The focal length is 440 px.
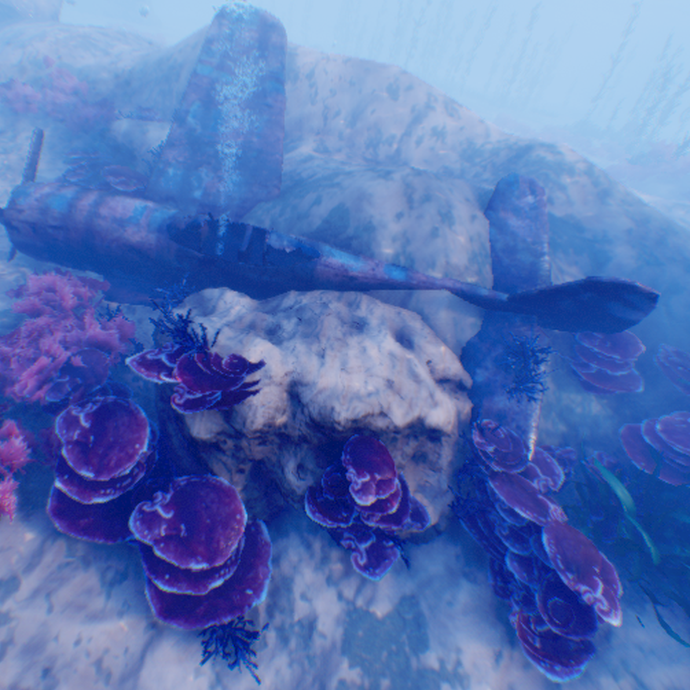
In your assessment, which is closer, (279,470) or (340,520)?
(340,520)

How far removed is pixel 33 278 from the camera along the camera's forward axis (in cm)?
669

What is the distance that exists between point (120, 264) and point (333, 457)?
502cm

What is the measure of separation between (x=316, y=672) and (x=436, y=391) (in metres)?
3.54

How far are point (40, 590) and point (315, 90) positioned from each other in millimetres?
12006

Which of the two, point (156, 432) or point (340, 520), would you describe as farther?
point (156, 432)

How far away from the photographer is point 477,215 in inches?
311

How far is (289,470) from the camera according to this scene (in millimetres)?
5328

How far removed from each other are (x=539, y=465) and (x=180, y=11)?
7973cm

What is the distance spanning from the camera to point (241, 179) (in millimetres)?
8842

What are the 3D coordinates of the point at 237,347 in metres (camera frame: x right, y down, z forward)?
(-1.35, 0.01, 5.36)

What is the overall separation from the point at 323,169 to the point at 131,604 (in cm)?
814

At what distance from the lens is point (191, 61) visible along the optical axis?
1220cm

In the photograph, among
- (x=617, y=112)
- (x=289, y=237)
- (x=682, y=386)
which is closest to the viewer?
(x=289, y=237)

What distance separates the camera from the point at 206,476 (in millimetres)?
5247

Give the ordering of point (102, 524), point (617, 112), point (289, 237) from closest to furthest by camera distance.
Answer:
1. point (102, 524)
2. point (289, 237)
3. point (617, 112)

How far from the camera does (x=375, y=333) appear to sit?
20.8 feet

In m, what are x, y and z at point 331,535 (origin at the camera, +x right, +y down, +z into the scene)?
(-0.20, 2.50, 6.01)

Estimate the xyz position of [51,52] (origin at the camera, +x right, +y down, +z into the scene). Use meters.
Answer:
(-9.58, -9.52, 13.04)

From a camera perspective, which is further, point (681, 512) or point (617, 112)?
point (617, 112)

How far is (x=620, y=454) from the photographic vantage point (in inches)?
297

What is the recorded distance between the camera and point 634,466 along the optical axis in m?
7.42

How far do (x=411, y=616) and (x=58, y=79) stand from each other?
1633 centimetres
